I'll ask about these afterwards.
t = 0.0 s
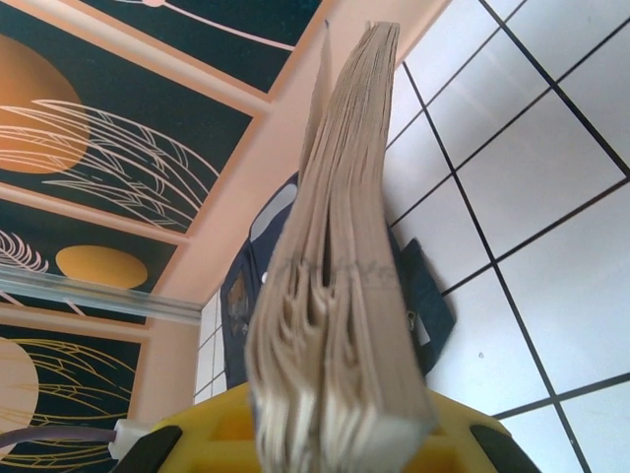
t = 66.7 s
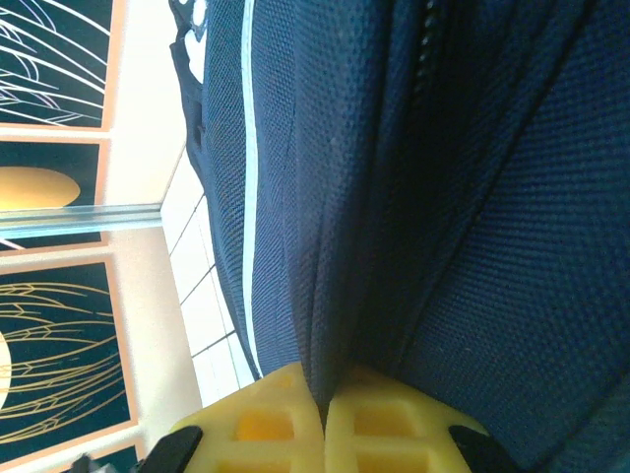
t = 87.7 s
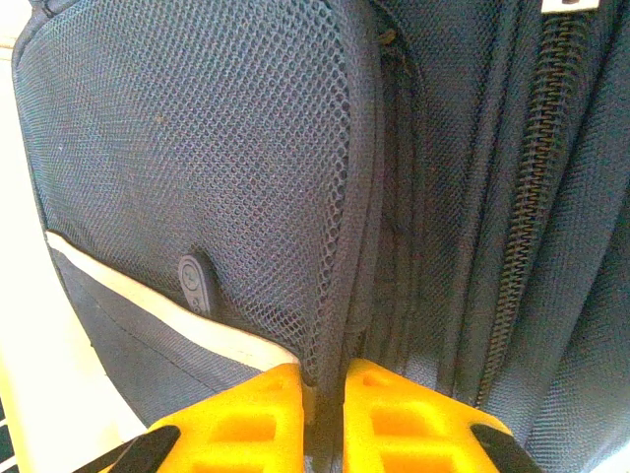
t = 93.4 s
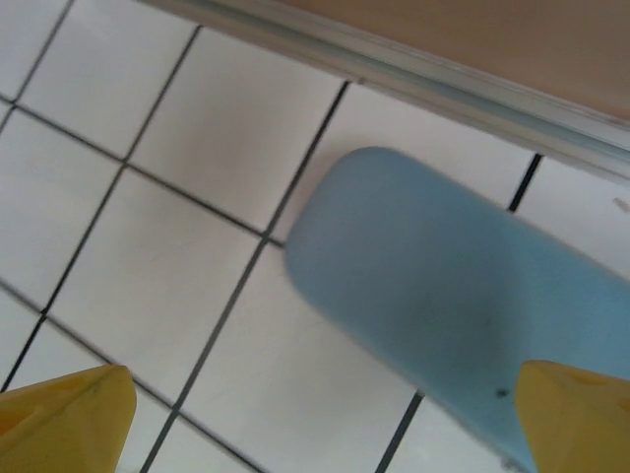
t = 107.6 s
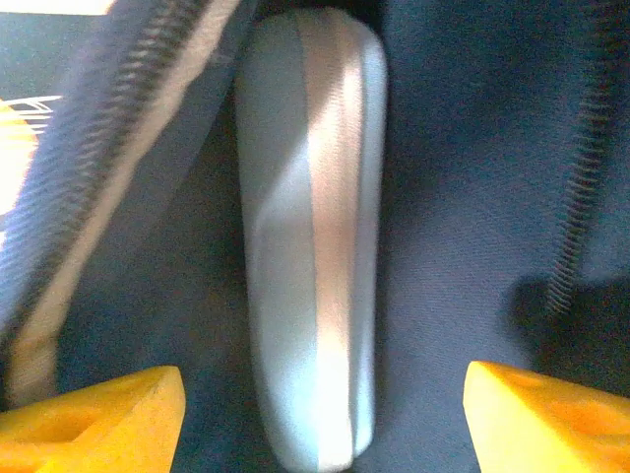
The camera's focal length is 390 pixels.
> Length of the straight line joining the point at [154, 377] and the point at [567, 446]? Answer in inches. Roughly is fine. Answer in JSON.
{"estimate_in": 3}
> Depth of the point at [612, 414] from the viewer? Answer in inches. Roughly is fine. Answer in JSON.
{"estimate_in": 3}
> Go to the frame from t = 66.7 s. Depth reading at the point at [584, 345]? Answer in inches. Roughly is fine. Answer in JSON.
{"estimate_in": 2}
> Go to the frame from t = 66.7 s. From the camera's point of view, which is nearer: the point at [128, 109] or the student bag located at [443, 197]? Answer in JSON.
{"estimate": "student bag located at [443, 197]"}
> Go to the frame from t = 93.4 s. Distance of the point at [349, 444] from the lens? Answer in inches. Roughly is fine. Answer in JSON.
{"estimate_in": 7}
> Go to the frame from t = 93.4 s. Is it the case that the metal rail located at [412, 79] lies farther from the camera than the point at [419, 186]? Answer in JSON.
{"estimate": true}
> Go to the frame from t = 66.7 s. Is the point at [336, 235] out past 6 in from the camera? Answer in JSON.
{"estimate": false}
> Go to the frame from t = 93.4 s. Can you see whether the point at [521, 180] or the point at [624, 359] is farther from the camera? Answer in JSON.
{"estimate": "point at [521, 180]"}
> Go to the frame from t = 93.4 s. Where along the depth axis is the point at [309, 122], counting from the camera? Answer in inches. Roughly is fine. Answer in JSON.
{"estimate_in": 8}
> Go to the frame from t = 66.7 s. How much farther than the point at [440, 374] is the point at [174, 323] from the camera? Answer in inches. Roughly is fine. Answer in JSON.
{"estimate_in": 28}
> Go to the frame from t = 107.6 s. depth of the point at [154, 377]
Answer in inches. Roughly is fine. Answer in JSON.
{"estimate_in": 3}
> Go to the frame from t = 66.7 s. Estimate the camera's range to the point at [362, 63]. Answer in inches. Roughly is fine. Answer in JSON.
{"estimate_in": 2}
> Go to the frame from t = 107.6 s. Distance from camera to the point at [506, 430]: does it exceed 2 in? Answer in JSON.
{"estimate": true}
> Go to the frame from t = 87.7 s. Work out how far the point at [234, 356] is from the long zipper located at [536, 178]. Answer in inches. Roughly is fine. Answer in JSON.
{"estimate_in": 3}
